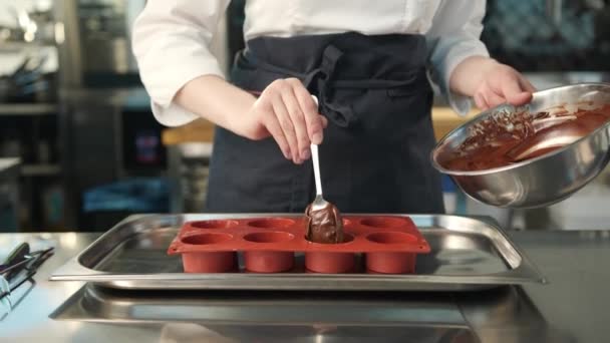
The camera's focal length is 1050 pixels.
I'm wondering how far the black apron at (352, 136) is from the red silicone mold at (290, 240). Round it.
About 32 centimeters
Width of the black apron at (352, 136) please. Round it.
About 33 centimeters
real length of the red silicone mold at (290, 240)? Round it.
About 29 centimeters
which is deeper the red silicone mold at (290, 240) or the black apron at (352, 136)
The black apron
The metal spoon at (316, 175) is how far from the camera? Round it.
About 125 centimeters
